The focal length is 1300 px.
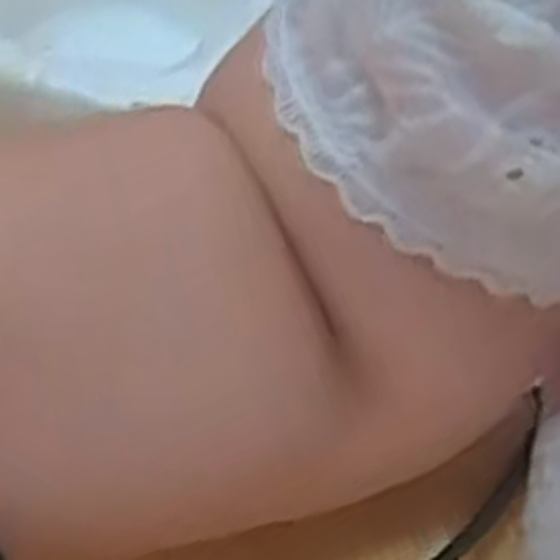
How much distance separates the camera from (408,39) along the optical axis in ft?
0.831

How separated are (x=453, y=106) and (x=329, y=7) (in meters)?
0.033

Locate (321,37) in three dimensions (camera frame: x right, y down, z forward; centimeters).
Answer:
(0.9, -5.1, 27.1)

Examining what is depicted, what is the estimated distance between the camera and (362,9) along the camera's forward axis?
0.256m

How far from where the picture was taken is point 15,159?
277 millimetres

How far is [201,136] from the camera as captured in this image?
0.303 meters

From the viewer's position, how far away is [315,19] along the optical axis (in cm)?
27.1

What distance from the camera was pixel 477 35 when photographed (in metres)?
0.254

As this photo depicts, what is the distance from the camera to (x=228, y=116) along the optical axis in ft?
1.016

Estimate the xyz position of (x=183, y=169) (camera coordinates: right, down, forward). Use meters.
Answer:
(-0.022, -0.026, 0.298)

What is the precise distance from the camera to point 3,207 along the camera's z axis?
0.270 m

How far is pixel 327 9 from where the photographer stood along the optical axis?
26.6 cm

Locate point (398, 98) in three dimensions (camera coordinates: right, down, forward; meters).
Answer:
(0.024, -0.036, 0.261)

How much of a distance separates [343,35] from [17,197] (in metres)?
0.077
